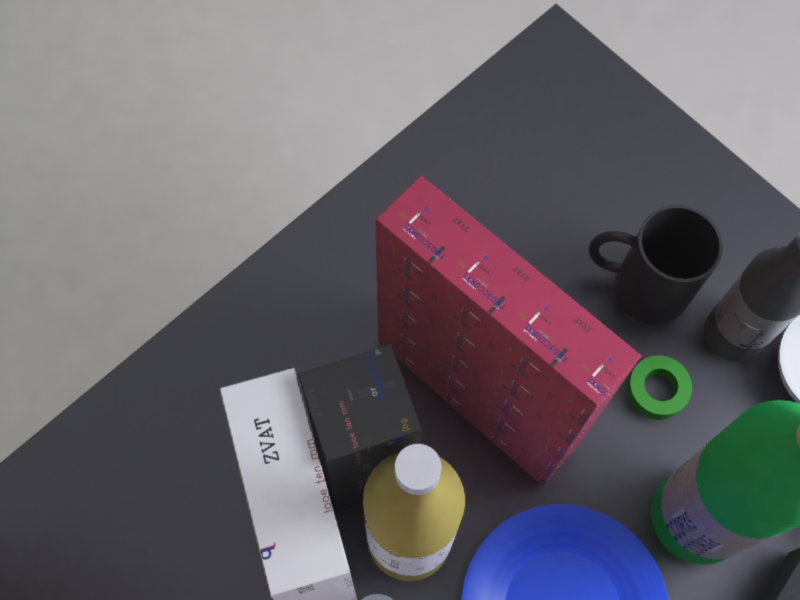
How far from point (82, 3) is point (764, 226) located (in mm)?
1562

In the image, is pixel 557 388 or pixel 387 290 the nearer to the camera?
pixel 557 388

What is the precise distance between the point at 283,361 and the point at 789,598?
0.497 metres

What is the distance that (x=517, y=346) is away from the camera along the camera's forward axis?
2.520 ft

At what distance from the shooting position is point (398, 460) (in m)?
0.701

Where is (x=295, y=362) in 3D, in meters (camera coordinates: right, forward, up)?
(-0.100, 1.039, -0.060)

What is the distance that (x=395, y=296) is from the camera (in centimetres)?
89.4

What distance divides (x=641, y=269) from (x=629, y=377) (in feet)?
0.374

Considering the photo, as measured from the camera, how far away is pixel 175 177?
6.674 feet

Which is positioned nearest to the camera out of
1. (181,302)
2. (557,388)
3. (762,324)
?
(557,388)

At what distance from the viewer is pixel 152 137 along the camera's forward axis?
6.773 feet

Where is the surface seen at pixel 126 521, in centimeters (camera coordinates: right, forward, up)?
(-24.8, 98.3, -20.1)

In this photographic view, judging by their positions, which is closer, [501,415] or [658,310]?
[501,415]

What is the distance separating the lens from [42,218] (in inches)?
78.78

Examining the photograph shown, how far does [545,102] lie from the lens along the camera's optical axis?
114.6 centimetres

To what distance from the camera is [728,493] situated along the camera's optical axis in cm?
78.3

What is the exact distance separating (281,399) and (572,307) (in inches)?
9.00

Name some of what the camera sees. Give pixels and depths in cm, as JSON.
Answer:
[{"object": "box", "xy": [492, 331], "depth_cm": 78.3}]
